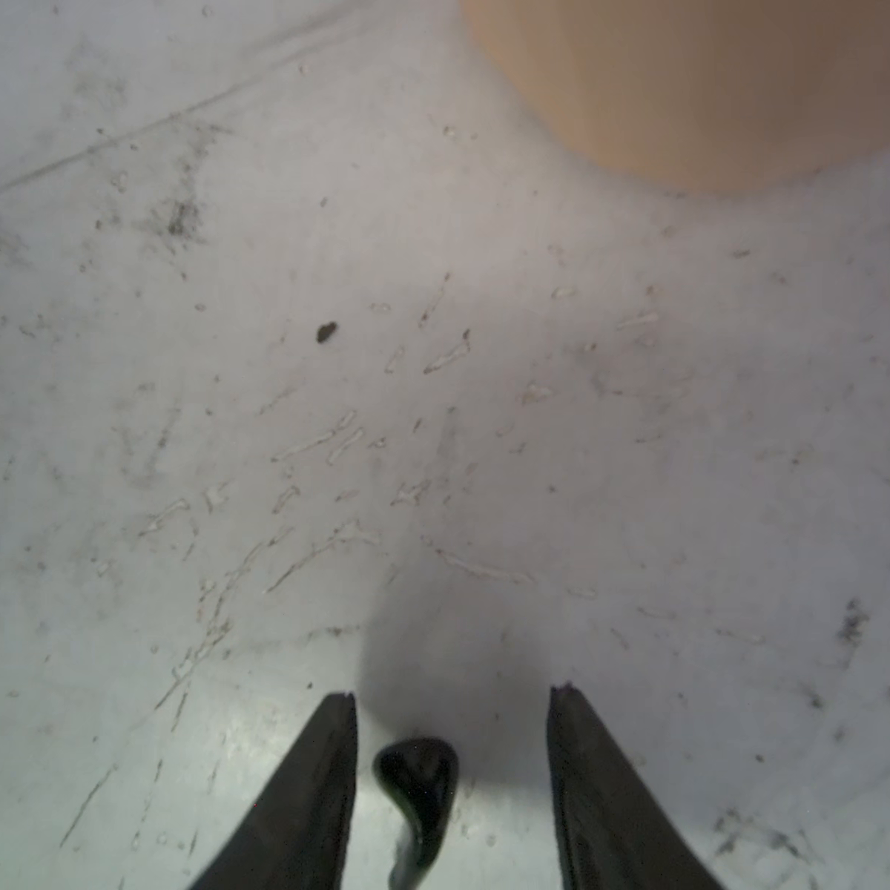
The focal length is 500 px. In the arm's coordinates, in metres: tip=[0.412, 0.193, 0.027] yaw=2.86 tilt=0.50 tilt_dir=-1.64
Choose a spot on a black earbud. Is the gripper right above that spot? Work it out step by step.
Black earbud: at (419, 773)
Spot straight below the gripper: (445, 691)
Gap right in the picture: about -0.005 m
Gap up in the picture: about -0.013 m
Picture right, in the arm's axes = (cos(yaw), sin(yaw)) = (cos(2.86), sin(2.86)) = (-0.961, 0.278)
Picture up, in the arm's axes = (-sin(yaw), cos(yaw)) = (-0.278, -0.961)
Move = gap right * picture right + gap up * picture up = -0.005 * (-0.961, 0.278) + (-0.013) * (-0.278, -0.961) = (0.008, 0.011) m
New position = tip + move = (0.412, 0.193) + (0.008, 0.011) = (0.420, 0.204) m
Length of the move = sqrt(0.008^2 + 0.011^2) = 0.014 m
Lined up (within 0.02 m)? 0.014 < 0.02, so yes
